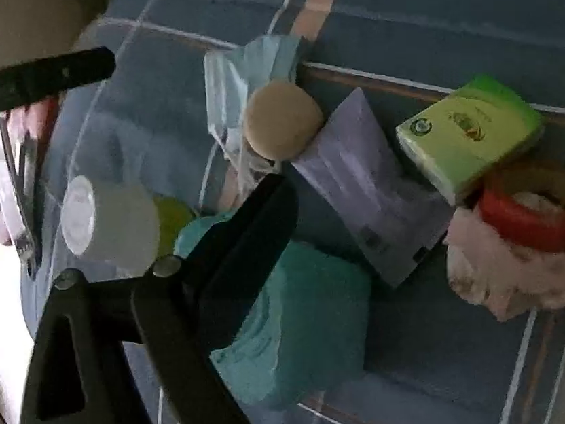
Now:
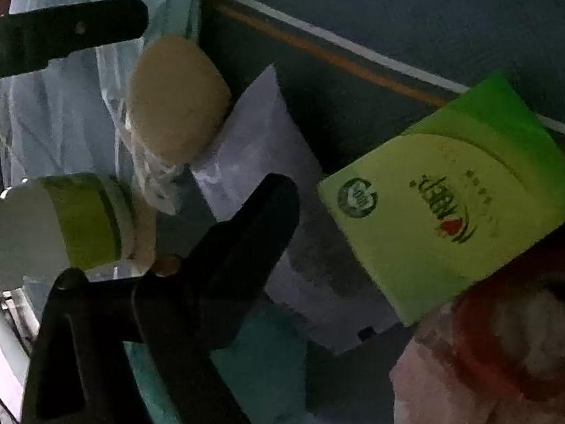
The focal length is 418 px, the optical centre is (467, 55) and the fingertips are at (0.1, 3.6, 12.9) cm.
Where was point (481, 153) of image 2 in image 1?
[483, 102]
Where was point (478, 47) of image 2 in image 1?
[473, 71]
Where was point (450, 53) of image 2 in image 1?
[458, 77]
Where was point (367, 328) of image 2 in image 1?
[420, 249]
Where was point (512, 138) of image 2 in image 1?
[498, 96]
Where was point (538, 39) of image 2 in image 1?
[506, 62]
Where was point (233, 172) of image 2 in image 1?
[331, 153]
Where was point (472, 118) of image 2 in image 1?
[475, 89]
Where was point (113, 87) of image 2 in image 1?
[218, 122]
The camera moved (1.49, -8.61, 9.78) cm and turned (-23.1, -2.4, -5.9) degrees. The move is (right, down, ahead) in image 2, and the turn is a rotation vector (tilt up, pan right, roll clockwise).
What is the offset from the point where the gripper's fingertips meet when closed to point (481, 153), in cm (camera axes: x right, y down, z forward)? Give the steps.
Same point in image 1: (483, 102)
Lens distortion: small
Corrected for the turn = (483, 102) rotated by (23.1, 2.4, 5.9) degrees = (506, -68)
Disparity in y = -68 - 153 = -221 px
Pixels from centre = -68 - 55 = -123 px
Depth = (focal length * move down - pixels from centre * move ahead) / disparity = (418 * (-8.61) - (-123) * 9.78) / (-221) = (-3598.98 - (-1202.94)) / (-221) = -2396.04 / (-221) = 10.8 cm
Right of the camera = (x - centre x) * depth / focal length = (481 - 467) * 10.8 / 418 = 0.4 cm
Down from the camera = (y - centre y) * depth / focal length = (153 - 55) * 10.8 / 418 = 2.5 cm
From the fingertips = (right, down, depth) - fingertips = (0.4, 2.5, 10.8) - (0.1, 3.6, 12.9) = (0.3, -1.1, -2.1) cm
If I closed now, would that point be between the fingertips? maybe
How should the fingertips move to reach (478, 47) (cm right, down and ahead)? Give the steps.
Same point in image 1: (473, 71)
Lens distortion: small
Corrected for the turn = (473, 71) rotated by (23.1, 2.4, 5.9) degrees = (499, -103)
Disparity in y = -103 - 47 = -150 px
Pixels from centre = -103 - 55 = -158 px
Depth = (focal length * move down - pixels from centre * move ahead) / disparity = (418 * (-8.61) - (-158) * 9.78) / (-150) = (-3598.98 - (-1545.24)) / (-150) = -2053.74 / (-150) = 13.7 cm
Right of the camera = (x - centre x) * depth / focal length = (478 - 467) * 13.7 / 418 = 0.4 cm
Down from the camera = (y - centre y) * depth / focal length = (47 - 55) * 13.7 / 418 = -0.3 cm
From the fingertips = (right, down, depth) - fingertips = (0.4, -0.3, 13.7) - (0.1, 3.6, 12.9) = (0.3, -3.9, 0.8) cm
If I closed now, would that point be between the fingertips? no
